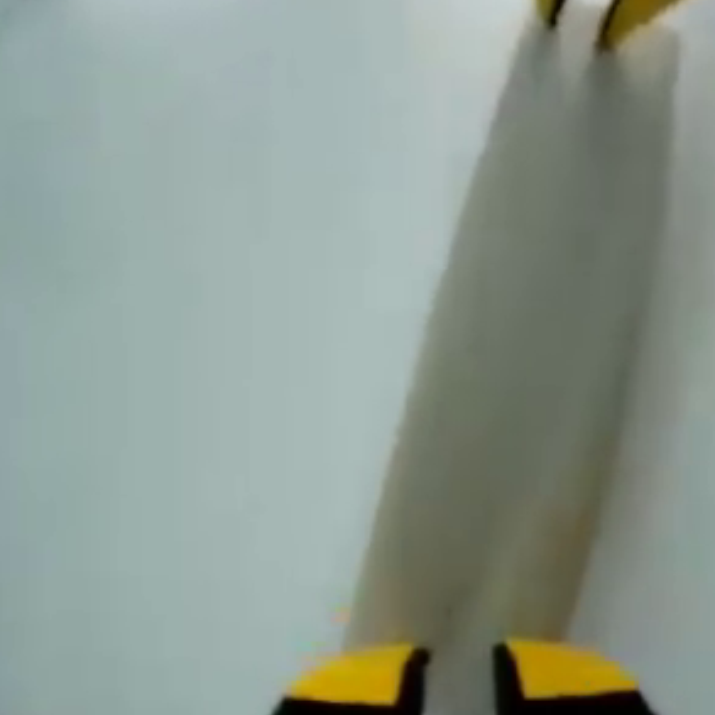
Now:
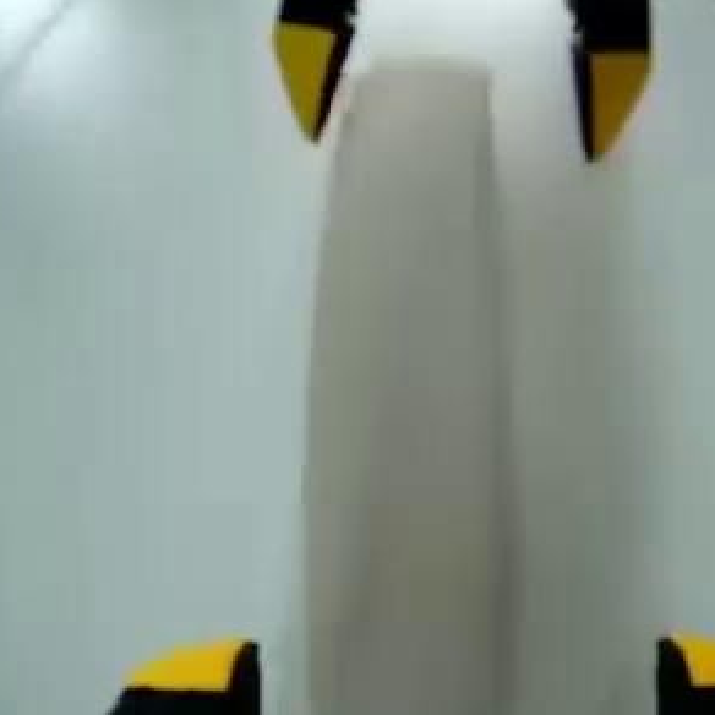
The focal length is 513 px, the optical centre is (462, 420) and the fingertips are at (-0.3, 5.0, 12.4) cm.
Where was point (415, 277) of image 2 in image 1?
[576, 227]
